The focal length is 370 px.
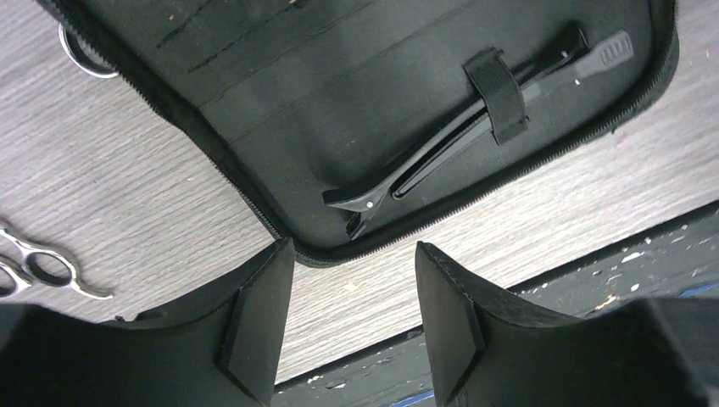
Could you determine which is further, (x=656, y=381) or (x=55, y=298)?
(x=55, y=298)

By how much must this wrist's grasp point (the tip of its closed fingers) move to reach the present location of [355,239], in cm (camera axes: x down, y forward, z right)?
(0.1, 5.5, 0.1)

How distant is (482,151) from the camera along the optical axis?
18.6 cm

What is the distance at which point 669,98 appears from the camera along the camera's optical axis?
7.41 inches

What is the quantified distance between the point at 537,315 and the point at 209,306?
6.9 cm

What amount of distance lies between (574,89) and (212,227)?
0.642 ft

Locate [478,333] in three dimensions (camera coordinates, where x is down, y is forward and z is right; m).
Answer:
(0.025, 0.071, 0.023)

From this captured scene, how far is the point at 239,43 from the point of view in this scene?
15.8 cm

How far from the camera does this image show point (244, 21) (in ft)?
0.51

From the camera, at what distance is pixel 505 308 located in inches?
3.08

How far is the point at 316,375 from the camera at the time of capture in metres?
0.26

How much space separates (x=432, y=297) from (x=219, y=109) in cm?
12.7

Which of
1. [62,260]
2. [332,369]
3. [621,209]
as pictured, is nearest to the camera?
[62,260]

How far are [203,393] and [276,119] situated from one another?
0.13 m

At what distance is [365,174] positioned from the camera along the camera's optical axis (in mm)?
190

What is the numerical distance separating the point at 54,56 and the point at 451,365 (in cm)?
19.3

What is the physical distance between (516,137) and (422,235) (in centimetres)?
7.3

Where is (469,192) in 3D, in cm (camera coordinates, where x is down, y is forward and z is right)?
(-0.7, 19.8, 5.9)

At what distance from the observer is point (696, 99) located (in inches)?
7.48

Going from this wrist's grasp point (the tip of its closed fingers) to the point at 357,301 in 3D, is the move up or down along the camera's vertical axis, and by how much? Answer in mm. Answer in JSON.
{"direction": "down", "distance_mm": 43}

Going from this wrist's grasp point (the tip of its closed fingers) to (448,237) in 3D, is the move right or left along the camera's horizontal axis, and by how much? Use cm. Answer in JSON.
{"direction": "right", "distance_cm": 5.5}

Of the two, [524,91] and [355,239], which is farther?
[355,239]

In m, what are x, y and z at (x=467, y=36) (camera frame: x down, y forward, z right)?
(-0.076, 0.164, 0.049)

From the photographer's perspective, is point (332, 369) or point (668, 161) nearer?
point (668, 161)

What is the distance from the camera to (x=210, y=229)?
19.7cm

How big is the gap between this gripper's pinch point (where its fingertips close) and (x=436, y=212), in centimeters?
7.1

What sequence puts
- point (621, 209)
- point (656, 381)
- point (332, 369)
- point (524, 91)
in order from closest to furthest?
point (656, 381), point (524, 91), point (621, 209), point (332, 369)
